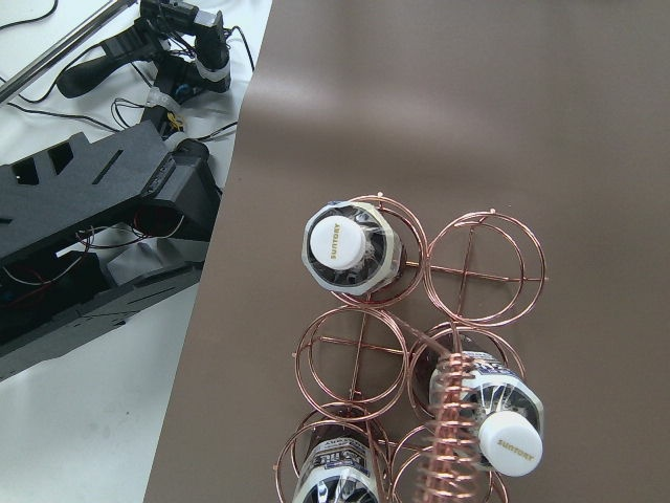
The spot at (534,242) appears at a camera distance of 47 centimeters.
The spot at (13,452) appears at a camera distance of 61 centimeters.
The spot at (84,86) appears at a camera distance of 62 centimeters.
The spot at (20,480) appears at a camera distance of 61 centimeters.
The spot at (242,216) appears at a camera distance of 50 centimeters.
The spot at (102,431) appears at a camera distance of 60 centimeters.
